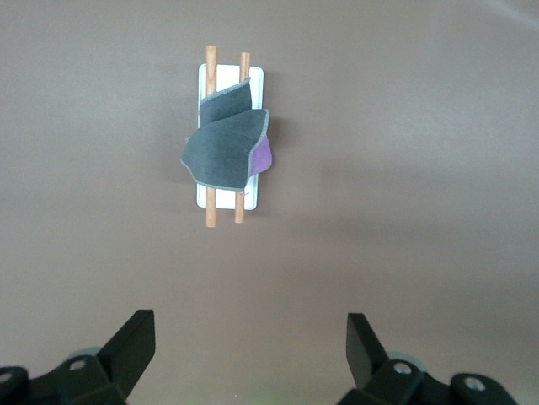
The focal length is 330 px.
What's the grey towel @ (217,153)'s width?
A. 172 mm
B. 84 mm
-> B
